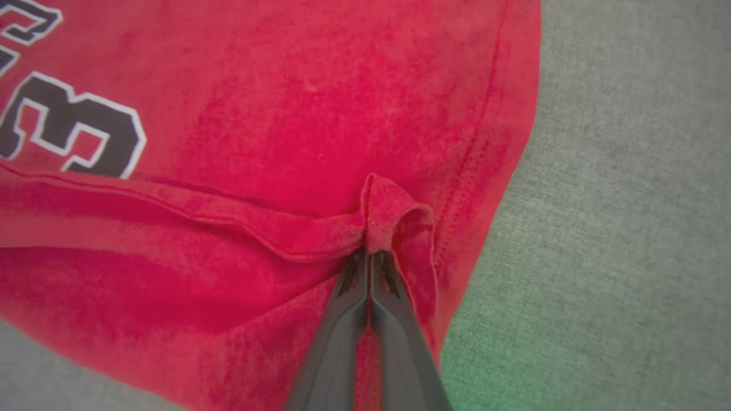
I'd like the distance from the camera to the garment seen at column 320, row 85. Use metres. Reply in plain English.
The garment seen at column 320, row 85 sits 0.109 m from the camera.
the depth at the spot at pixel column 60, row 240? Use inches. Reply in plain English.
The depth of the spot at pixel column 60, row 240 is 4.0 in.
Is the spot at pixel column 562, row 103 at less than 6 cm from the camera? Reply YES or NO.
NO
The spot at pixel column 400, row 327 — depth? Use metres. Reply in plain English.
The distance from the camera to the spot at pixel column 400, row 327 is 0.065 m.
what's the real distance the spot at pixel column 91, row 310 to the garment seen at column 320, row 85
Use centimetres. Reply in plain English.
The spot at pixel column 91, row 310 and the garment seen at column 320, row 85 sit about 12.1 cm from each other.
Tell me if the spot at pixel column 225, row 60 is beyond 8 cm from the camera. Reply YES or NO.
YES
